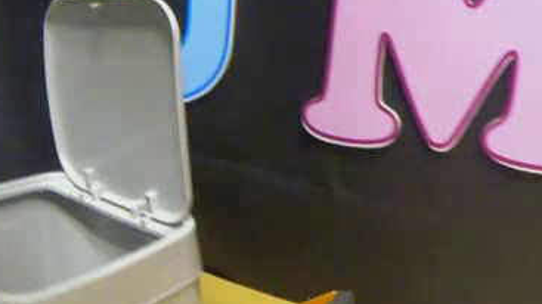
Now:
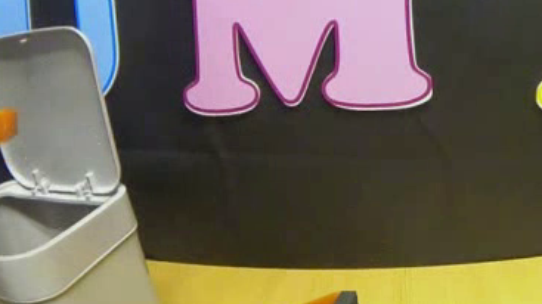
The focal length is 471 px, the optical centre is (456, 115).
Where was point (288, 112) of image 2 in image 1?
[433, 158]
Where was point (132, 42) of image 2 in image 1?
[249, 36]
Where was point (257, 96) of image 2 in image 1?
[396, 131]
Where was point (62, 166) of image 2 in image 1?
[121, 172]
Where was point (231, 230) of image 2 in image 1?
[327, 278]
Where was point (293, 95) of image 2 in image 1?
[443, 137]
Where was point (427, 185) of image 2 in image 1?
out of view
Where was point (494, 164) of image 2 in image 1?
out of view
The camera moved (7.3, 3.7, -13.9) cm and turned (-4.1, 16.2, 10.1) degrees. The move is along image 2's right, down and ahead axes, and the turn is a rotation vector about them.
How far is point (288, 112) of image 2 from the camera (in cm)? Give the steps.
Same point in image 1: (433, 158)
Lens distortion: too large to triangulate
Estimated depth ≈ 60.9 cm
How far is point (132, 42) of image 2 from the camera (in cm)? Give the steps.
Same point in image 1: (249, 36)
Lens distortion: too large to triangulate
Estimated depth ≈ 54.0 cm
